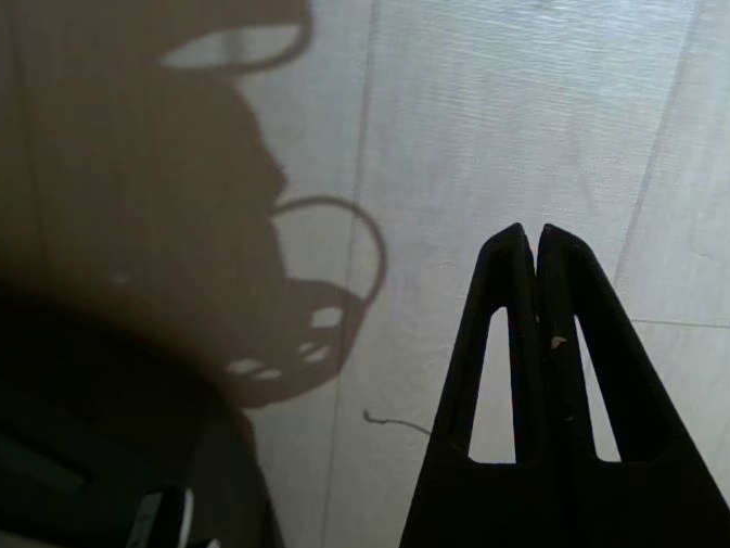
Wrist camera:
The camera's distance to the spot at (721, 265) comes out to 0.49 metres.
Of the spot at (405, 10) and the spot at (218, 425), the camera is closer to the spot at (405, 10).
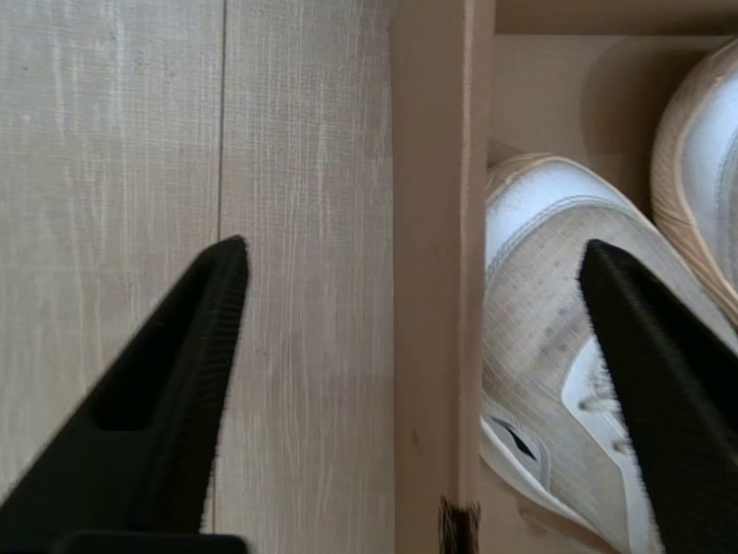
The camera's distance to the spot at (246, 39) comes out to 0.26 metres.
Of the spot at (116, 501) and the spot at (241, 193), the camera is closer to the spot at (116, 501).
